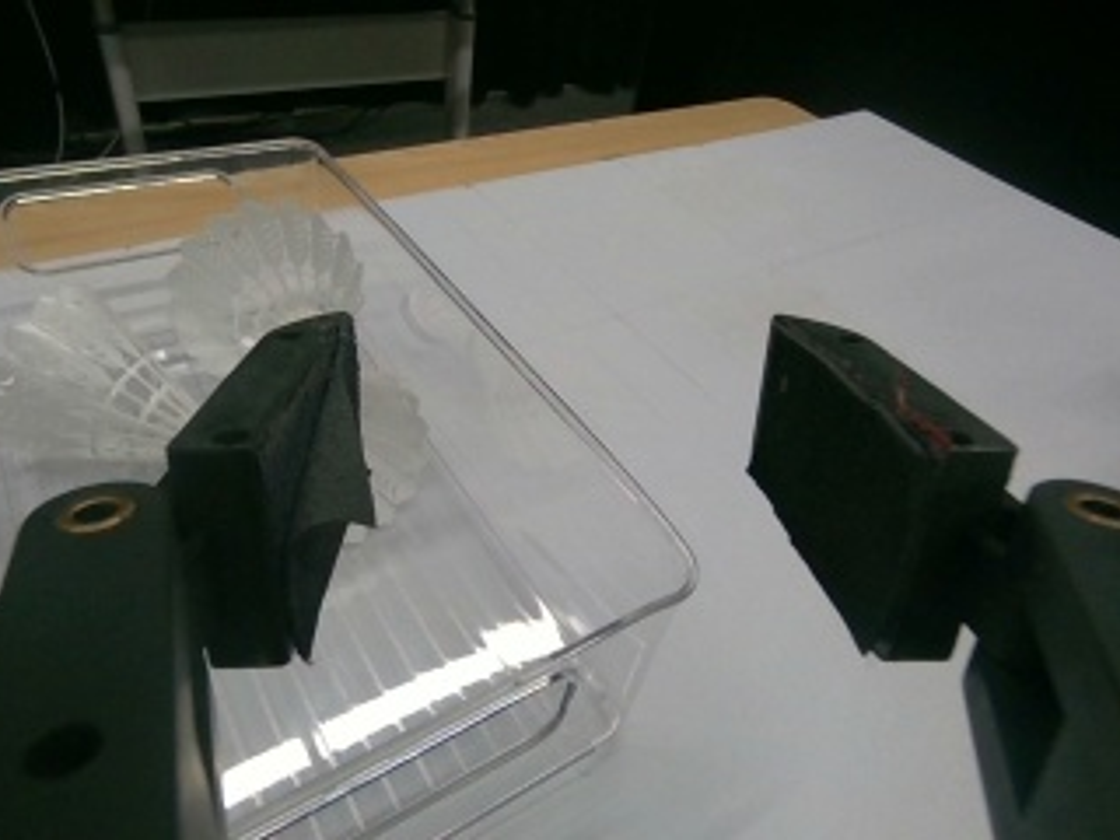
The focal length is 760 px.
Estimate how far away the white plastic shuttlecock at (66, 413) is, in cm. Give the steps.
Actual span ~ 4.9 cm
Edges: (28, 452), (137, 344)
Span in pixels = sqrt((137 - 28)**2 + (452 - 344)**2) = 153 px
Depth = focal length * actual span / span in pixels = 760 * 4.9 / 153 = 24.3 cm
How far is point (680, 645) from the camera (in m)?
0.253
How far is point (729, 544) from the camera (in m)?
0.289
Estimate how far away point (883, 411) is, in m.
0.084
